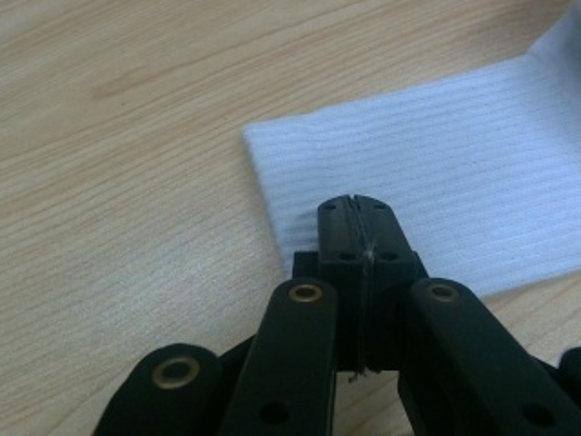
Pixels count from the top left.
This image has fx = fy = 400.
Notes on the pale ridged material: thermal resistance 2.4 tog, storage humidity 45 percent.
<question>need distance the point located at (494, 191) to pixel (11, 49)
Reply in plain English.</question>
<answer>The estimated distance from pixel (11, 49) to the point located at (494, 191) is 7.2 inches.</answer>
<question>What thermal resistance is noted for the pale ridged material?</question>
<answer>2.4 tog</answer>
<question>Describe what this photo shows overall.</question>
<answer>A black gripper reaches in from the bottom of the view over a light wood-grain surface. Beyond its tips lies a pale, bluish-white piece of fabric or similar material with fine parallel ridges. The rest of the surface in view looks clear.</answer>
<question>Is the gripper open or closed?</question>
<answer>It looks closed.</answer>
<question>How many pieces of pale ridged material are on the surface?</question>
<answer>There is one piece of pale ridged material.</answer>
